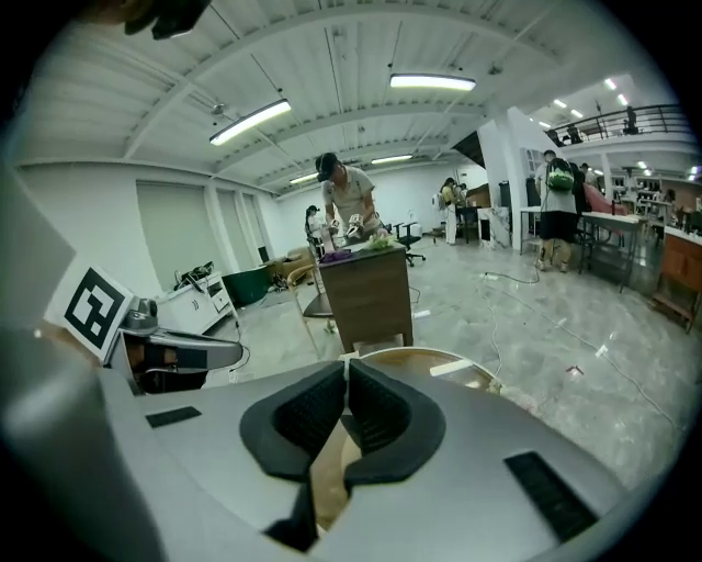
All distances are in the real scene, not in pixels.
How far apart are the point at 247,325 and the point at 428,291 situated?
2382 millimetres

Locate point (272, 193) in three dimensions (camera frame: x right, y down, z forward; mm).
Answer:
(-2452, -2740, 4747)

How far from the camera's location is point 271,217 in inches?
184.37

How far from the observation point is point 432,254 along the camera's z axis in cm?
307.4

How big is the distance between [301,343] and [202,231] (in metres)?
3.139

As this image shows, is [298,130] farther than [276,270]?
No

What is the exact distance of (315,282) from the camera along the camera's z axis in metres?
1.389

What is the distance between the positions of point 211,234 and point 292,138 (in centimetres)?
247.8

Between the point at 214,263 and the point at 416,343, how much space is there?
3.765 metres

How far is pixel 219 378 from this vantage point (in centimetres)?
115.1

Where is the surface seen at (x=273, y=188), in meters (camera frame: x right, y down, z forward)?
(-2.315, -2.795, 4.511)

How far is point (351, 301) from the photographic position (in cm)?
92.6

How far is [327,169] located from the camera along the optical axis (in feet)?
3.819

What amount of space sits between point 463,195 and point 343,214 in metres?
3.571

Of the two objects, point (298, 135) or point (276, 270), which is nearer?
point (298, 135)

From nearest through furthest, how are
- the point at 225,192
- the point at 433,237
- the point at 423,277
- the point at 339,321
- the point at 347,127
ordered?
the point at 339,321, the point at 423,277, the point at 347,127, the point at 225,192, the point at 433,237

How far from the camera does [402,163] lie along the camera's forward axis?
430.7cm

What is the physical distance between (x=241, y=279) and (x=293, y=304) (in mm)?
1160

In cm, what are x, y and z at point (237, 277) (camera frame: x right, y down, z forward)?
(-192.9, -2.1, 256.9)

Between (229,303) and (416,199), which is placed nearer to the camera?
(229,303)

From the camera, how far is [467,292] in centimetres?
153.5

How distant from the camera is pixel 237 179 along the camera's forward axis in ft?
10.403

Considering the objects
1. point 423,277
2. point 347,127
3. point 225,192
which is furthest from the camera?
point 225,192
